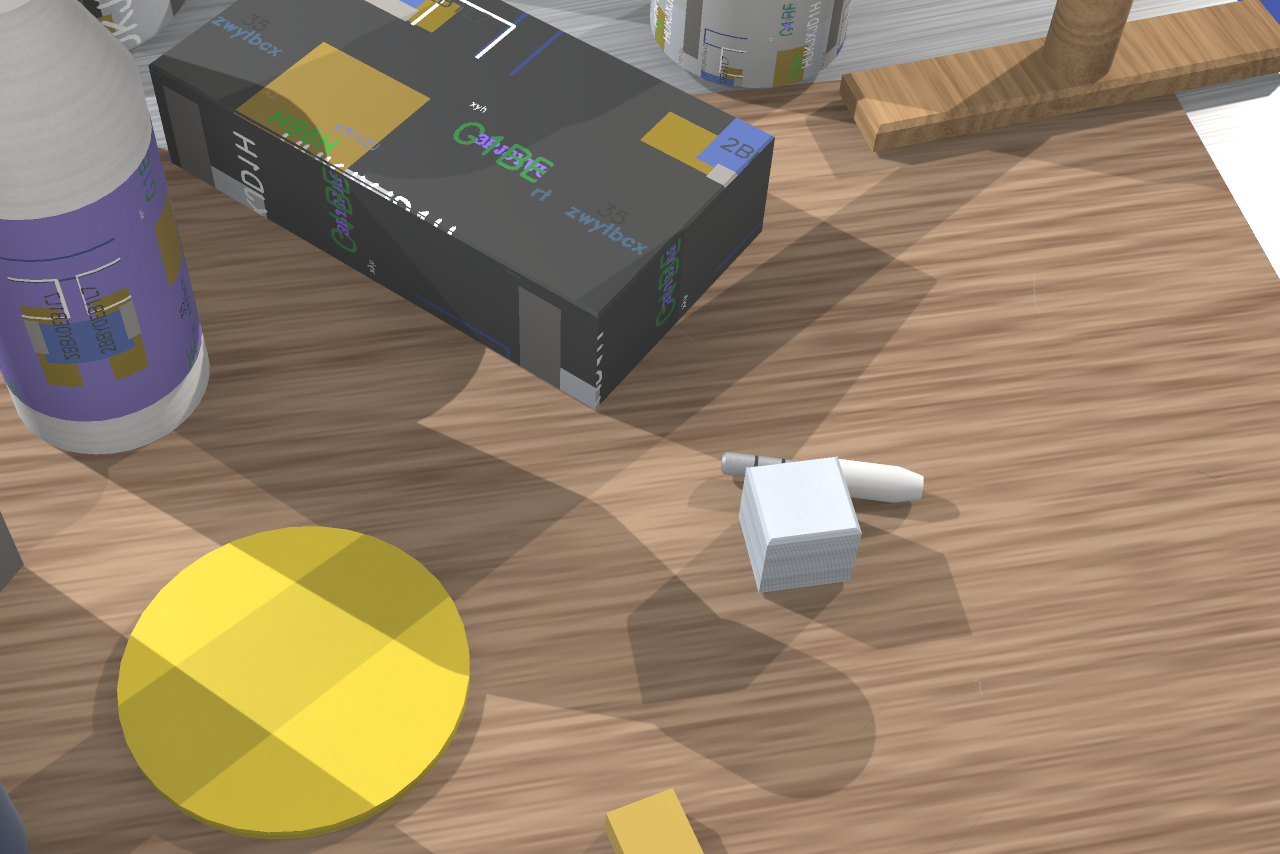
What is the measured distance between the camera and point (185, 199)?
1.773 feet

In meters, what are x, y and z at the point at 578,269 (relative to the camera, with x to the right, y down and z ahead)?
(-0.017, -0.044, 0.472)

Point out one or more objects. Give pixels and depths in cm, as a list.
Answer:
- box (474, 168): 49.5 cm

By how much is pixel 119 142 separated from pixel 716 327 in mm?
188

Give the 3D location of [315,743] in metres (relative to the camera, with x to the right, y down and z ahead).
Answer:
(-0.080, 0.078, 0.423)

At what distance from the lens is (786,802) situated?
423 millimetres

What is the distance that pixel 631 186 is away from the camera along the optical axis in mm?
493

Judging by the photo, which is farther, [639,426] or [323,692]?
[639,426]

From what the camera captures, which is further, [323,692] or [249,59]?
[249,59]

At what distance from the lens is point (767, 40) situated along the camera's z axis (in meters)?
0.559

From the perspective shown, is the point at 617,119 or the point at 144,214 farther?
the point at 617,119

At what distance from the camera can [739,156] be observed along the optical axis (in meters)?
0.503

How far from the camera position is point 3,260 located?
417 millimetres

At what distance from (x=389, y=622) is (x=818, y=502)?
0.381 feet

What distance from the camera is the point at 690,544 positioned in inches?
18.45

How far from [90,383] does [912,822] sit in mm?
242

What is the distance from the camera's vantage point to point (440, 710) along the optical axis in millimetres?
430

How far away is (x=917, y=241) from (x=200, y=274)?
223mm
